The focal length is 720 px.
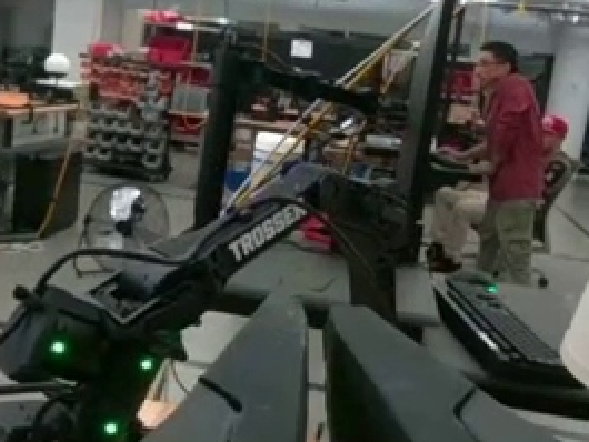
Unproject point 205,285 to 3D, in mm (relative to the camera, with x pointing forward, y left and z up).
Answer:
(565, 71, -50)

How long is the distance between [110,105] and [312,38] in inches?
56.51

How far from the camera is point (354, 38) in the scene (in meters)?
4.67

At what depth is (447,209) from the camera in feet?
11.45

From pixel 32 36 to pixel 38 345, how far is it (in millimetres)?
4870

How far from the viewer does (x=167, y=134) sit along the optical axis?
4.89 metres

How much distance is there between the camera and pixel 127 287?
54.0 centimetres

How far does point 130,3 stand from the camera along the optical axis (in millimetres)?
4842

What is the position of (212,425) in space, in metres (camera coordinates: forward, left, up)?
(0.066, 0.008, -0.019)

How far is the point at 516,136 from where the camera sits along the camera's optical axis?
3359 mm

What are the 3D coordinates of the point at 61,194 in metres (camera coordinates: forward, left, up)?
(4.183, 1.383, 0.159)

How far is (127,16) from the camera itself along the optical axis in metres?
4.87

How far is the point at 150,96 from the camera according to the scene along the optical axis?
481.4cm

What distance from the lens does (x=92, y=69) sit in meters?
4.79

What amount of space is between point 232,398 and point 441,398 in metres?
0.02

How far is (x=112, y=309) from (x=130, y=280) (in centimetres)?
2.8
